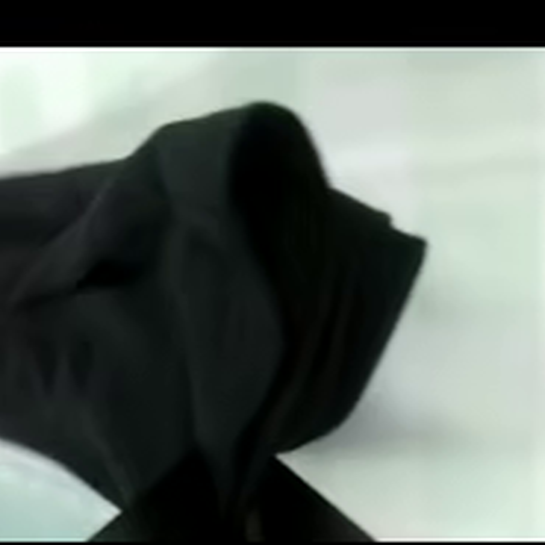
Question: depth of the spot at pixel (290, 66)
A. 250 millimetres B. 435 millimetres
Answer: A. 250 millimetres

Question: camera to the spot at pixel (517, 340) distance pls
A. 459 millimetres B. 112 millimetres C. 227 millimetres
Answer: C. 227 millimetres

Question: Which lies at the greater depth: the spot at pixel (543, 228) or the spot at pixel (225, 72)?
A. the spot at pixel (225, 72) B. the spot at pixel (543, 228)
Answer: A. the spot at pixel (225, 72)

